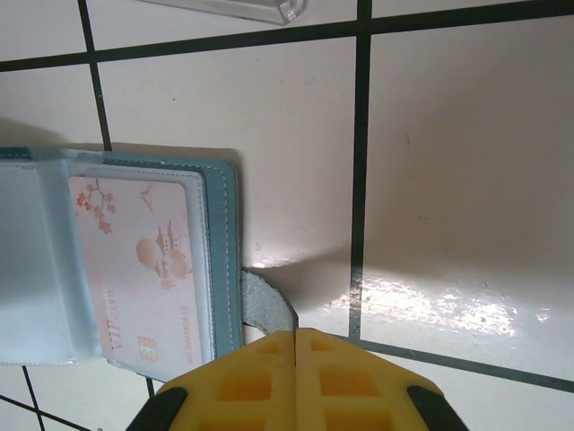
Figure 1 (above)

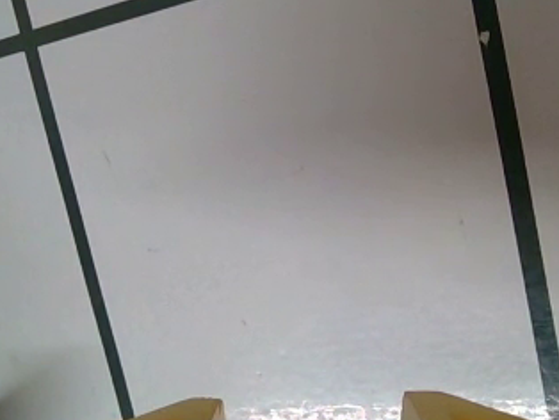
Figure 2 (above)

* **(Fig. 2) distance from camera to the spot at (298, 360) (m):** 0.152
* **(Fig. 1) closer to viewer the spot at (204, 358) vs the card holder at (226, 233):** card holder at (226, 233)
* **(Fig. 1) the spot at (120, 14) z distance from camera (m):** 0.121
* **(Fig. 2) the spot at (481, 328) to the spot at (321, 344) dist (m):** 0.034
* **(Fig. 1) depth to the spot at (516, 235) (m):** 0.096
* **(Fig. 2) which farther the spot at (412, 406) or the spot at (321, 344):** spot at (321, 344)
